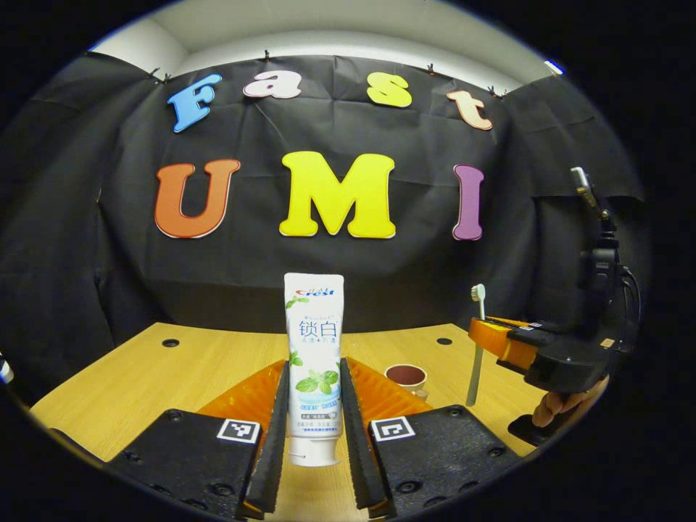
**distance from camera to the surface at x=321, y=245?
A. 111.6 cm
B. 66.8 cm**
B

**Quick one: depth of the surface at x=465, y=352?
A. 94.8 cm
B. 55.2 cm
C. 32.1 cm
D. 162.9 cm**
B

**What's nearer the camera in this picture, the surface at x=238, y=296 or the surface at x=449, y=407?
A. the surface at x=449, y=407
B. the surface at x=238, y=296**
A

**So how far is the surface at x=449, y=407 from the surface at x=131, y=310?
A. 40.6 cm
B. 86.9 cm**
B

**which one closer to camera, the surface at x=145, y=285 or the surface at x=370, y=397?
A. the surface at x=370, y=397
B. the surface at x=145, y=285**
A

**distance from camera to the surface at x=131, y=310?
A. 5.3 cm
B. 49.4 cm
C. 11.2 cm
D. 23.5 cm**
B

**What is the direct line distance between the surface at x=145, y=285 and the surface at x=465, y=352?
A. 54.9 cm
B. 100.0 cm**
B

